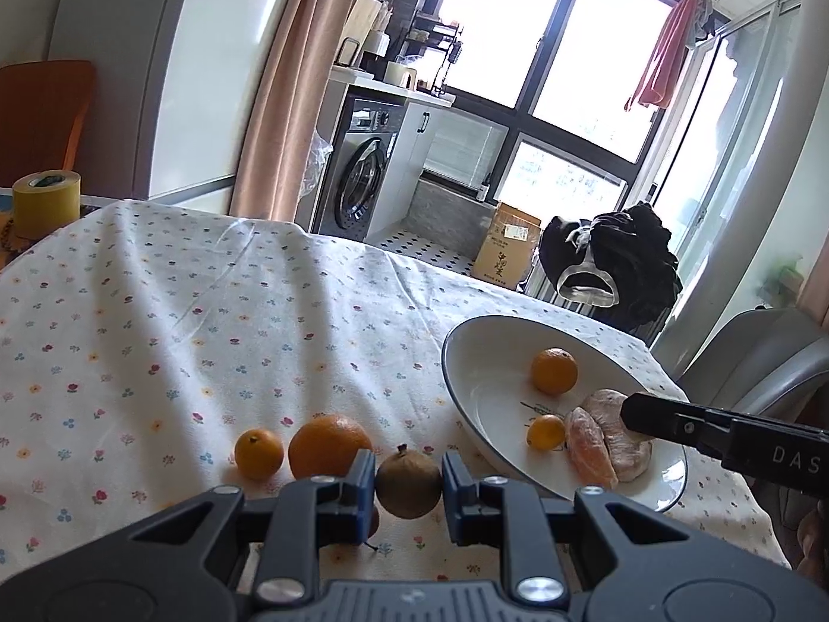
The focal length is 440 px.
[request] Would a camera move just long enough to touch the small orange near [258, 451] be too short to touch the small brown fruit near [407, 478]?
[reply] No
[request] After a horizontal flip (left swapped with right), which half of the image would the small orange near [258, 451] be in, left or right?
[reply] Right
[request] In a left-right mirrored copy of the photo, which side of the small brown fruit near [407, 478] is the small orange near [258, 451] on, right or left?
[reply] Right
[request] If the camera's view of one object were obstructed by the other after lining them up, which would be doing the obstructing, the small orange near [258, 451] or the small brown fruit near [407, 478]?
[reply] The small brown fruit
